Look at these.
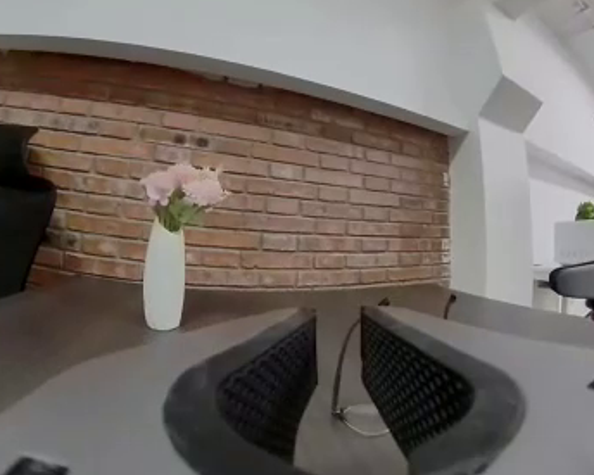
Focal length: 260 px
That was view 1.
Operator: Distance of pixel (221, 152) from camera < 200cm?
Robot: yes
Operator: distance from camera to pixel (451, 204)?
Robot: 109.2cm
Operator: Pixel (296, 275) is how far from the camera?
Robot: 90.1cm
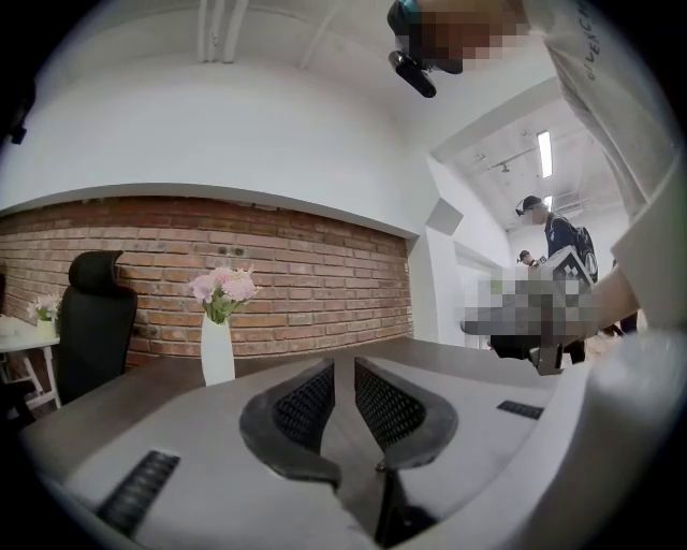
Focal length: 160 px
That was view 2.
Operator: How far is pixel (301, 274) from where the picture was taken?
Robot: 77.2cm
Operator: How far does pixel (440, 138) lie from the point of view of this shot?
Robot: 99.2cm
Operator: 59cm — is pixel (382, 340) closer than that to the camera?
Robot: no
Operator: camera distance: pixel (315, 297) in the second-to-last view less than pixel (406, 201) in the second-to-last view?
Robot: yes
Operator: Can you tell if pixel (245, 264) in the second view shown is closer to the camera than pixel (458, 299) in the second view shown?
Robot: yes
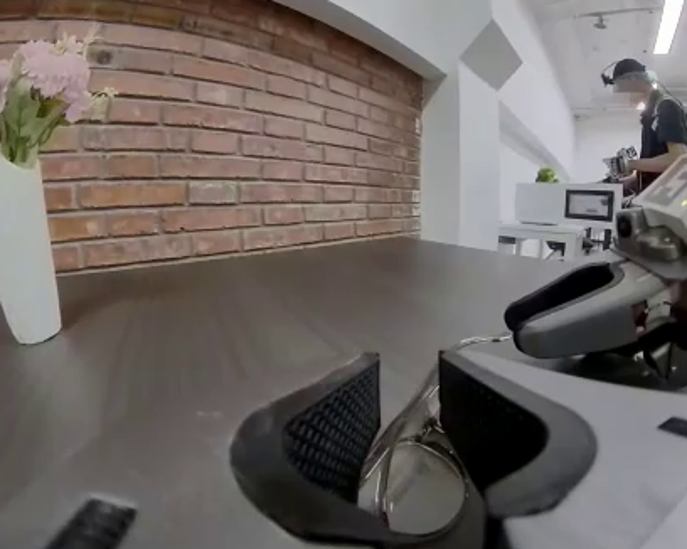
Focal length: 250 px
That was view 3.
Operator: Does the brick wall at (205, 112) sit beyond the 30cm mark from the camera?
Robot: yes
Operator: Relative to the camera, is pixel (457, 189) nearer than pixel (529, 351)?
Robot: no
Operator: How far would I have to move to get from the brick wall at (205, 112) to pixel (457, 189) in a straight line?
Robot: 87.9cm
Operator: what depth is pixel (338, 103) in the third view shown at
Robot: 70.5cm
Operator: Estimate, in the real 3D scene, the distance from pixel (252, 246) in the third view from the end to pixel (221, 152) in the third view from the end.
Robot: 31.9cm
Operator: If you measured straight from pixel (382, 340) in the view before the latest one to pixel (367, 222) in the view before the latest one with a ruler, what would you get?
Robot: 71.6cm
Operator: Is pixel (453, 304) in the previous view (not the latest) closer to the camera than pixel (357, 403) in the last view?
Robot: no
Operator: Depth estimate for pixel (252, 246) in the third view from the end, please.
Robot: 86.0cm
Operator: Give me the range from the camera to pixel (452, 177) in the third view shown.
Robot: 89.7cm
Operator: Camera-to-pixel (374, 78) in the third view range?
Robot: 75.2cm
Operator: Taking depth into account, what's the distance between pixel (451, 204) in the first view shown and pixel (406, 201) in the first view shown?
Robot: 27.5cm
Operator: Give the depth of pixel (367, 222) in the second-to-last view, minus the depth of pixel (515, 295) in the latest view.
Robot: 59.6cm
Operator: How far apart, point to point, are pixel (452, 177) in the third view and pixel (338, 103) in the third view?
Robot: 53.1cm
